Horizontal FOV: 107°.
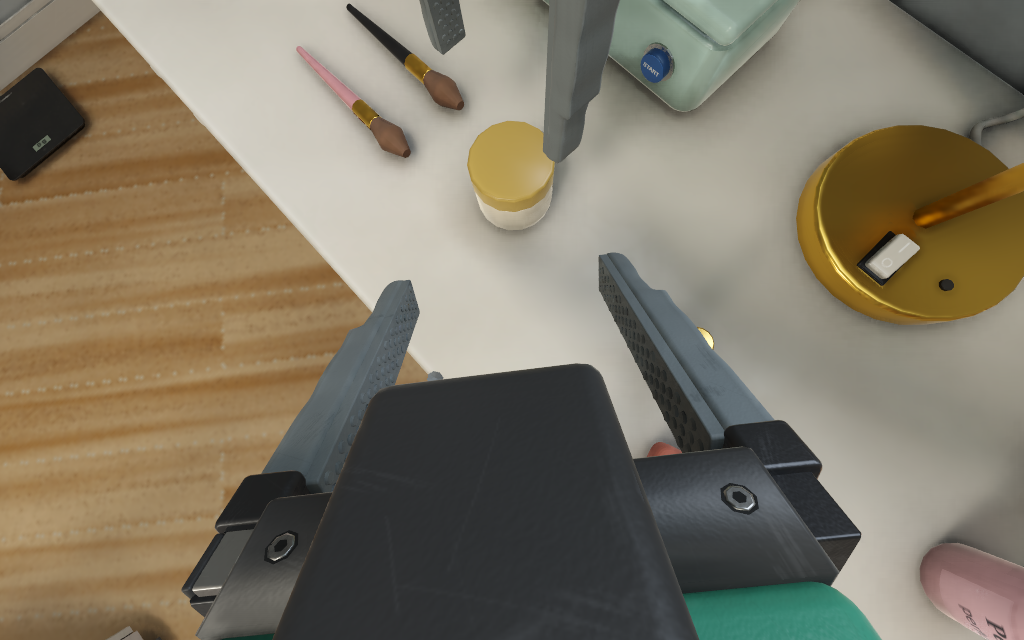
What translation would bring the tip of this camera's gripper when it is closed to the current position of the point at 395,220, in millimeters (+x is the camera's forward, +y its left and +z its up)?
(150, 94, 67)

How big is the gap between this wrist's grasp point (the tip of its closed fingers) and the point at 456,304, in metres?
0.142

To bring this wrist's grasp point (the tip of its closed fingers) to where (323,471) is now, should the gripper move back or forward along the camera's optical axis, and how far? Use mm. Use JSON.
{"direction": "back", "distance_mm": 86}

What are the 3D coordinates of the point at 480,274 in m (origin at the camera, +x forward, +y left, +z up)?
(0.307, 0.025, 0.037)

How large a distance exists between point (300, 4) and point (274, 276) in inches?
37.90

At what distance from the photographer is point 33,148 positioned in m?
1.239

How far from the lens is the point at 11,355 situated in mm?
1159

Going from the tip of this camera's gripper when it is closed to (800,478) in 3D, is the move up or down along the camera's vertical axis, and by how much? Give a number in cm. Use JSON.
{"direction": "down", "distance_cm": 4.3}

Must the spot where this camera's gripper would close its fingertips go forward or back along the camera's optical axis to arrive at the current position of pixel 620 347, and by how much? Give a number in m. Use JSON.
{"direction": "forward", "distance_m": 0.124}

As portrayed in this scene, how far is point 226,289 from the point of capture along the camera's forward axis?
115.3 centimetres

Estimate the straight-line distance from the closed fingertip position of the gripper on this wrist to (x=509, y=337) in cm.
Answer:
13.3

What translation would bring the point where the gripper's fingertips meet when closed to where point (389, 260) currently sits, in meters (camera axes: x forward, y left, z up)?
(0.145, 0.098, 0.033)

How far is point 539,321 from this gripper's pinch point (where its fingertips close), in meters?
0.134

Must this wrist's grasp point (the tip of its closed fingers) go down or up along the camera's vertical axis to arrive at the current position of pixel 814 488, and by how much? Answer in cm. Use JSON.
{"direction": "down", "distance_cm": 4.4}

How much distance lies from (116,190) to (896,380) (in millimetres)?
1872

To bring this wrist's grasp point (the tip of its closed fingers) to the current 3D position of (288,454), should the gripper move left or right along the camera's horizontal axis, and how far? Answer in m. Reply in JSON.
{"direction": "left", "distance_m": 0.048}

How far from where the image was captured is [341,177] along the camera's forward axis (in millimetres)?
327

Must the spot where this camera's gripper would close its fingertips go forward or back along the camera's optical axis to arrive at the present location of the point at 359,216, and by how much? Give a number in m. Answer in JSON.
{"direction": "forward", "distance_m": 0.152}

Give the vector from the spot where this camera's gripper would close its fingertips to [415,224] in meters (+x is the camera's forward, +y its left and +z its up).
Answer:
(0.148, 0.077, 0.063)

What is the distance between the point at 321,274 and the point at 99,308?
0.697m
